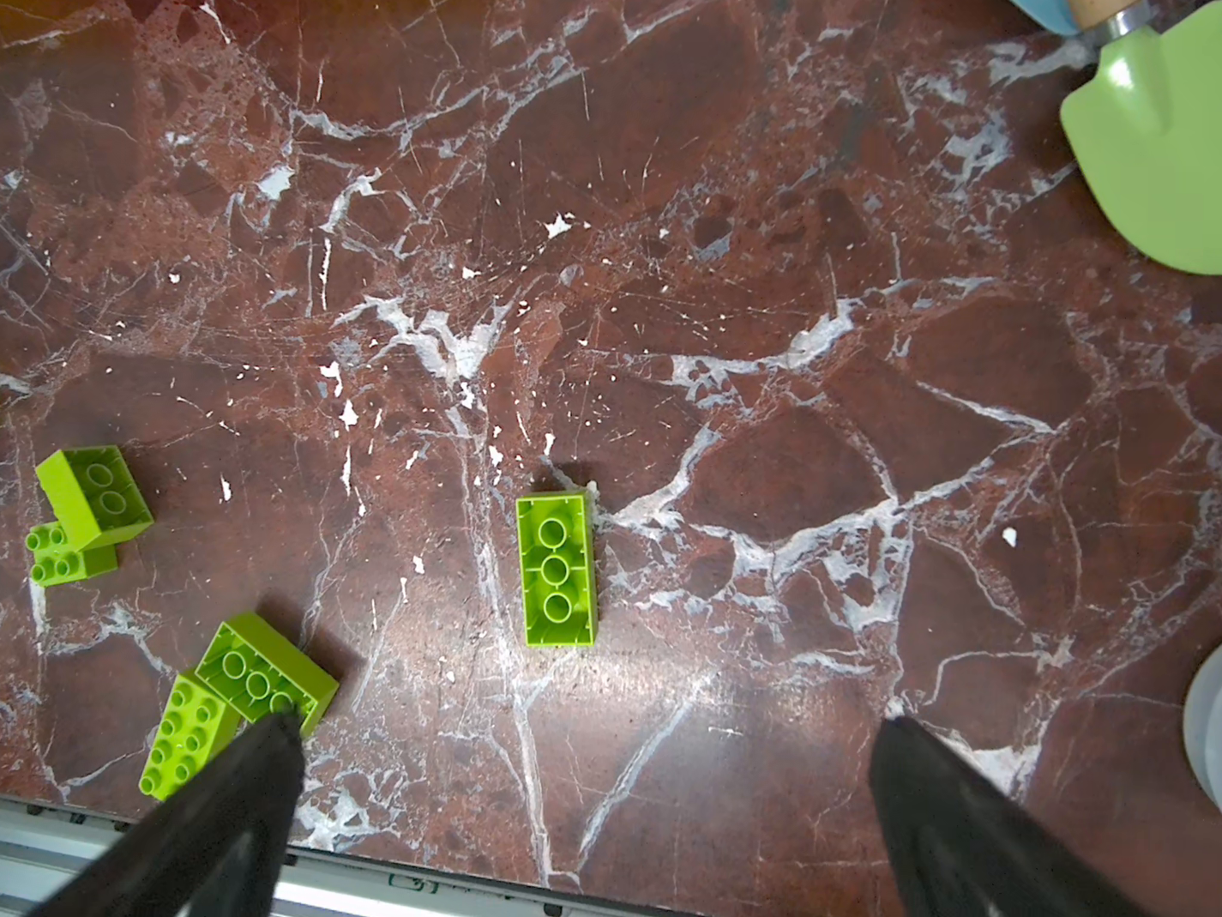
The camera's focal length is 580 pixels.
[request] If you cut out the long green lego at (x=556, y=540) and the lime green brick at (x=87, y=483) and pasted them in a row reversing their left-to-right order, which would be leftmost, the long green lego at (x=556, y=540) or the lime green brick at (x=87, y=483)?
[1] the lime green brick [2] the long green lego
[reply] 2
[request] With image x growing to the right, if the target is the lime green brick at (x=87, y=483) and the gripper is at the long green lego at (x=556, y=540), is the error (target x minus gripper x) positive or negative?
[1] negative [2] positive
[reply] 1
